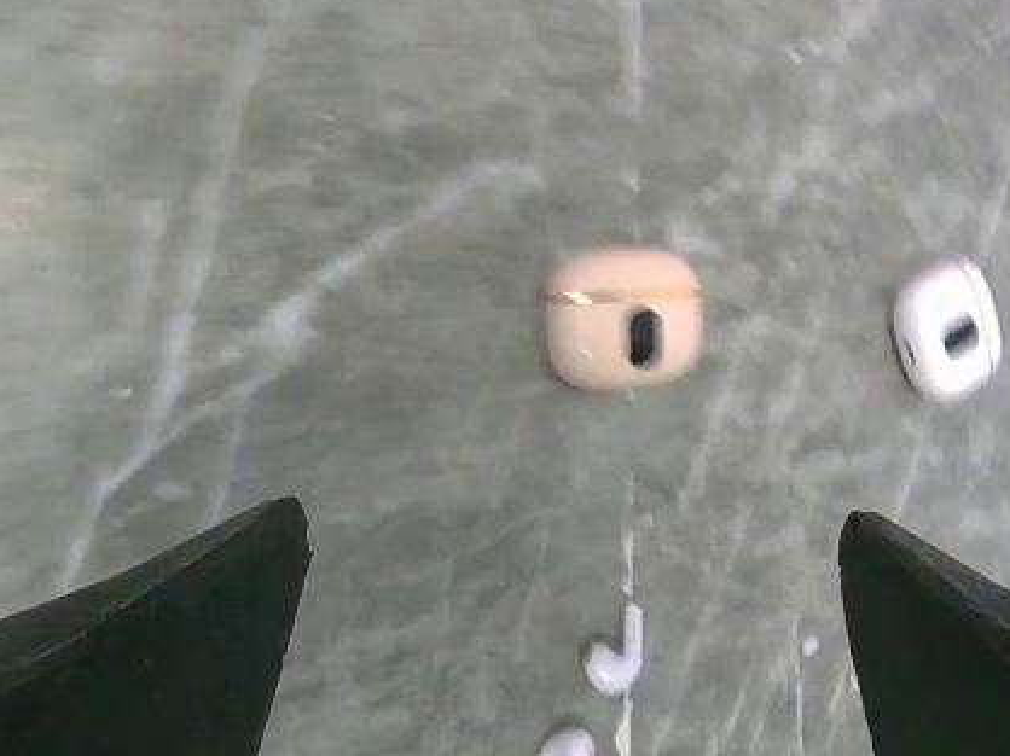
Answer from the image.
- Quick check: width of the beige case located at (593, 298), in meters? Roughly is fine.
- Roughly 0.05 m.
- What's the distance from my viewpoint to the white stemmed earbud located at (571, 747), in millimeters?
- Roughly 318 mm.
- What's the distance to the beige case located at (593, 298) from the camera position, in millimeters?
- Roughly 289 mm.
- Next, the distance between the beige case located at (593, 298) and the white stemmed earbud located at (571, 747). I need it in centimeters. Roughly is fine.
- Roughly 15 cm.
